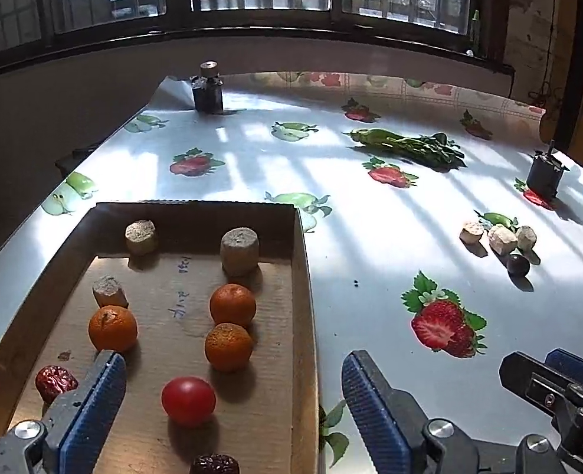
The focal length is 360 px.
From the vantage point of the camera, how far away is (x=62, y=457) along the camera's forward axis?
5.6 centimetres

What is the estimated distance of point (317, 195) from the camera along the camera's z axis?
420 millimetres

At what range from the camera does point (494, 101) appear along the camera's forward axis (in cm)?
67.9

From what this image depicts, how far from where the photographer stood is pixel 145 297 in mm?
271

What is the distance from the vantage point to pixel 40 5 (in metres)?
1.063

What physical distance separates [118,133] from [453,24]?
142.1cm

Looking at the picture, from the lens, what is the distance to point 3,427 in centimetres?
15.9

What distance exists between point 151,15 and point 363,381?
1593 mm

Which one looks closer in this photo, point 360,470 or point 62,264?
point 360,470

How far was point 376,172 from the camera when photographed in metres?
0.482

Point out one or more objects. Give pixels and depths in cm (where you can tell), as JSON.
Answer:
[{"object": "dark bottle", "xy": [208, 93], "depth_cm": 64.3}, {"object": "red date", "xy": [56, 382], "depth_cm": 17.5}, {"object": "small dark box", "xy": [546, 173]}, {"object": "cardboard tray", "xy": [304, 309], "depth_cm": 24.9}, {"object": "red tomato", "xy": [187, 400], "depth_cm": 18.0}, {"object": "dark date", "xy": [216, 468], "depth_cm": 15.8}]

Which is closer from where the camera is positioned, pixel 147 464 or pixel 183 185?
pixel 147 464

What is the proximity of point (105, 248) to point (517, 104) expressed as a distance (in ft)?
2.778

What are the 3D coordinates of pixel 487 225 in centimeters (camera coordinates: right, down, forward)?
(24.2, -1.7, 40.0)

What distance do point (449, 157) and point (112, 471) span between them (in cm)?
56.9

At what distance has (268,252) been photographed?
1.078ft

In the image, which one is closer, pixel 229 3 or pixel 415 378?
pixel 415 378

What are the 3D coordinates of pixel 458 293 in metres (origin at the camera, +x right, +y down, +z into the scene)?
(0.155, 0.048, 0.305)
